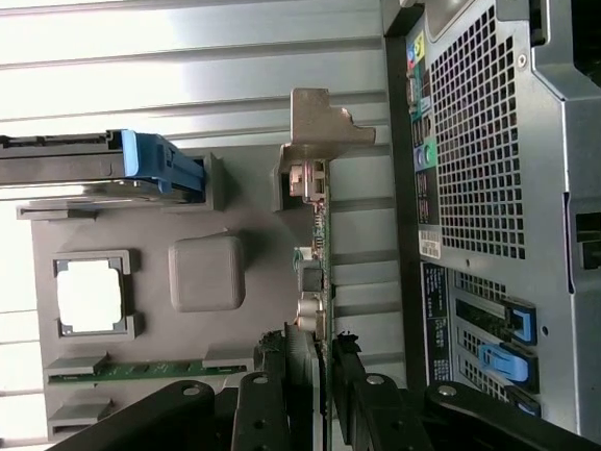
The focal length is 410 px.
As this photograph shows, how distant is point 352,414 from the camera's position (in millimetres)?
105

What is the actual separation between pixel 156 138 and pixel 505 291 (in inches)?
6.45

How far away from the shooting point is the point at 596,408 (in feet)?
0.478

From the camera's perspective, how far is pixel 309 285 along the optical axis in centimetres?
15.1

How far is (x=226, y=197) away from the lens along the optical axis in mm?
301

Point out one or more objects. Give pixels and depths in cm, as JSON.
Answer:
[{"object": "narrow memory strip", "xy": [144, 370], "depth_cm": 28.5}, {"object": "gpu", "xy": [311, 272], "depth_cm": 15.1}, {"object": "grey tray", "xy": [155, 226], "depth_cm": 29.9}]

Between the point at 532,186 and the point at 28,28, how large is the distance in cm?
35.0

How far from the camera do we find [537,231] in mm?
161

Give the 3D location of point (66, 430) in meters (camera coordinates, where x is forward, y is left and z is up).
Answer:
(0.278, 0.164, -0.144)

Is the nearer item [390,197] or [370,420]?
[370,420]

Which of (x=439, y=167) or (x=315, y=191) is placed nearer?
(x=315, y=191)

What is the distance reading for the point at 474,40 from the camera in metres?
0.201

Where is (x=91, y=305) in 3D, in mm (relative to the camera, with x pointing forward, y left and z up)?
(282, 147, -56)

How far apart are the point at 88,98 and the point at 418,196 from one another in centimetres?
25.3

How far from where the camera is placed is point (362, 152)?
1.016 feet

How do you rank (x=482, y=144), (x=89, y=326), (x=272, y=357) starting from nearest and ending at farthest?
1. (x=272, y=357)
2. (x=482, y=144)
3. (x=89, y=326)

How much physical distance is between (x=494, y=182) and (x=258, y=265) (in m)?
0.171

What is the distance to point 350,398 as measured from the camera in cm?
10.8
